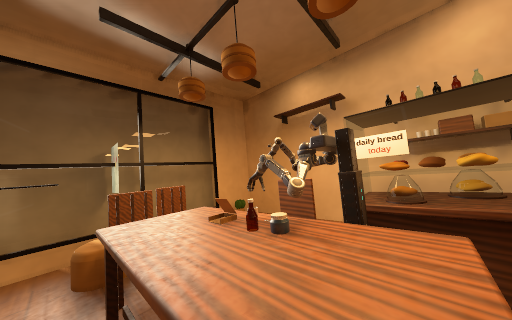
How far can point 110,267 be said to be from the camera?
125.8 centimetres

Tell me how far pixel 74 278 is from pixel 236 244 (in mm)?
2308

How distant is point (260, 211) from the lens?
5.002 m

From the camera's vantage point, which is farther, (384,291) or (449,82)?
(449,82)

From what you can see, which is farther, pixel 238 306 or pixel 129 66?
pixel 129 66

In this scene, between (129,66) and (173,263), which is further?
(129,66)

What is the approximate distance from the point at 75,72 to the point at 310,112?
13.755ft

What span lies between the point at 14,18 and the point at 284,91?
14.200ft

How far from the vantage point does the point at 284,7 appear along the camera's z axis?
2440mm

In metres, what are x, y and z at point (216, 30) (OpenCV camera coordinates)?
(-0.596, -1.952, 2.729)

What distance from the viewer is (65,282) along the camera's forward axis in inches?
83.15

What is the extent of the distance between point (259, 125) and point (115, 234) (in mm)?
4241

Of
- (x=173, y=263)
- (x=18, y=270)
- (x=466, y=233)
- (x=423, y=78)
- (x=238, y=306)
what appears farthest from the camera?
(x=423, y=78)

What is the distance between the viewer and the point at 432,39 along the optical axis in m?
2.683

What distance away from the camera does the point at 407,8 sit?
8.603 feet

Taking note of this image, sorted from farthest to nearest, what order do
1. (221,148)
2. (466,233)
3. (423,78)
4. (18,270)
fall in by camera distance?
(221,148), (423,78), (18,270), (466,233)

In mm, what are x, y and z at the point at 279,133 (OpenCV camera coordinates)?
(592, -668, 4560)

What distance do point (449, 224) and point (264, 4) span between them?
2980 mm

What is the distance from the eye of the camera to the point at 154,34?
2.592m

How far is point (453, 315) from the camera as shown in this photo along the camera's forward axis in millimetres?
357

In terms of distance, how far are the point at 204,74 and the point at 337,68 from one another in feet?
8.973

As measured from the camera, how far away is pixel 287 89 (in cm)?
439.6

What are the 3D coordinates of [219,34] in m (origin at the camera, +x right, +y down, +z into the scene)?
(-0.567, -1.949, 2.811)
